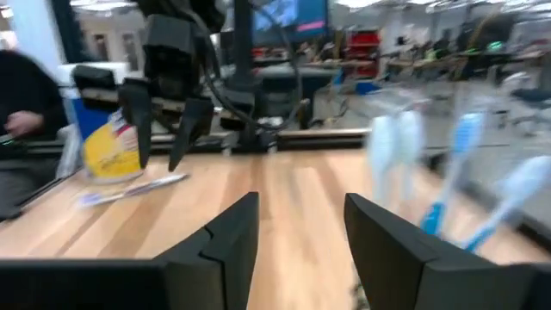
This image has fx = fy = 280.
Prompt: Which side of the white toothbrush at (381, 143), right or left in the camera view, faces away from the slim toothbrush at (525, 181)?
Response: left

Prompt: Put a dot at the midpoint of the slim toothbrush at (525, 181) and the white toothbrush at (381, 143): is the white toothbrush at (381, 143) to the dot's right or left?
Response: left

